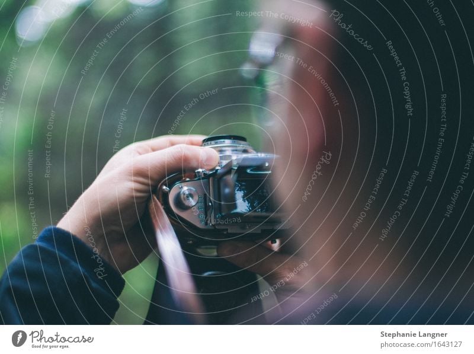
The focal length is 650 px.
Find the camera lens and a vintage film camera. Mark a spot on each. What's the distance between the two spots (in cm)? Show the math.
Camera lens: at (224, 138), depth ≈ 73.4 cm
Vintage film camera: at (224, 197), depth ≈ 70.3 cm
Gap across the image ≈ 6.5 cm
Depth gap = 73.4 - 70.3 = 3.1 cm
Straight-line distance = √(gap across the image² + depth gap²) = √(6.5² + 3.1²) = 7.2 cm
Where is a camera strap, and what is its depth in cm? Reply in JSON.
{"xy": [176, 265], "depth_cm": 77.8}
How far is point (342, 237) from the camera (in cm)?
78.2
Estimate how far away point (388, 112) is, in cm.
77.5
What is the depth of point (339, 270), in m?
0.78
